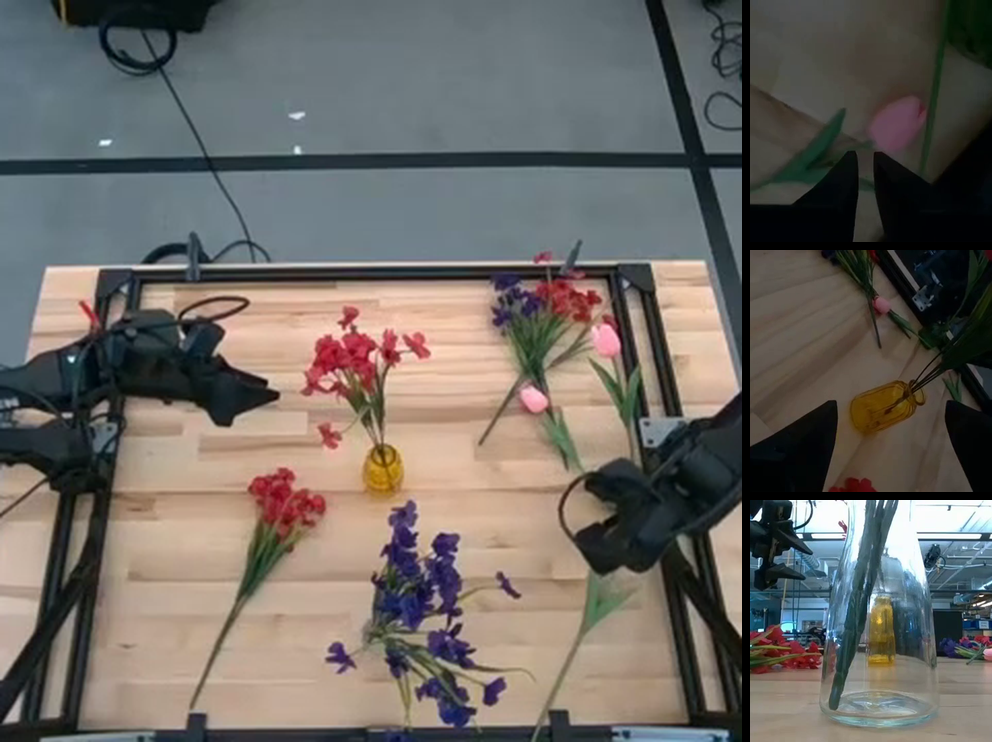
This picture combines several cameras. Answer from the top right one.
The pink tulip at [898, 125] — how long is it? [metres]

0.050 m

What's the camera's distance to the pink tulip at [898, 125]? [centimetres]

16.9 cm

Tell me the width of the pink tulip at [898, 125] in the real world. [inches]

1.4 in

